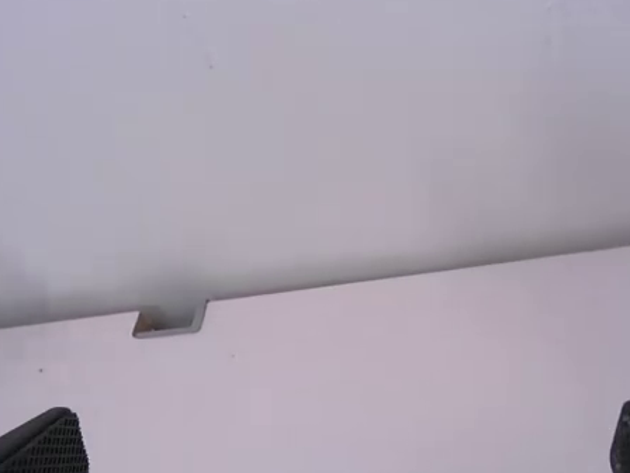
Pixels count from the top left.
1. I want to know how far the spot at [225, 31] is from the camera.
34.0 centimeters
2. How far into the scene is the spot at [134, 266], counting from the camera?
49.3 centimeters
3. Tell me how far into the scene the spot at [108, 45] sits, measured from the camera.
35.4 centimeters
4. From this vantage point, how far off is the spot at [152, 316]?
51.5 centimeters
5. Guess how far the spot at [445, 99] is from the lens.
35.6 centimeters
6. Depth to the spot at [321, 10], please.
32.6 centimeters
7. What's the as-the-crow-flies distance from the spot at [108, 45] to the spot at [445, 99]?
21.8 centimeters
